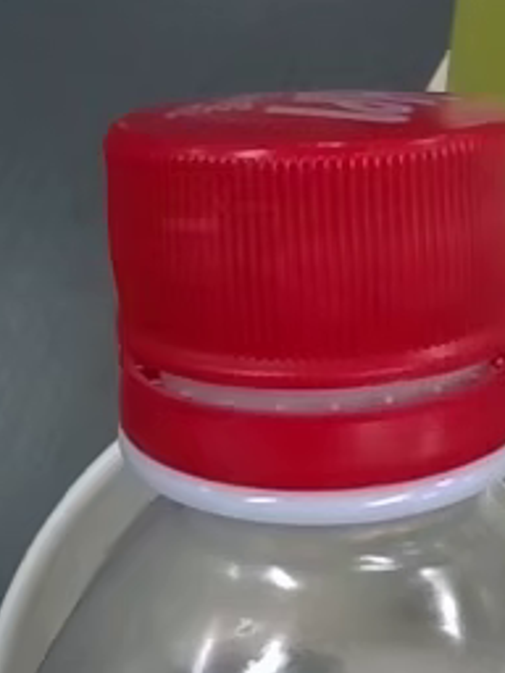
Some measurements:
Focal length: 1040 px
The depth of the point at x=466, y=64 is 40.4 centimeters.
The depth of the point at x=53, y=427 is 125.2 centimeters.
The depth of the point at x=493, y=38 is 35.6 centimeters.
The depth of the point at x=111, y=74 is 132.5 centimeters.
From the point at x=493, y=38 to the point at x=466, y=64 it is 4.9 centimeters.
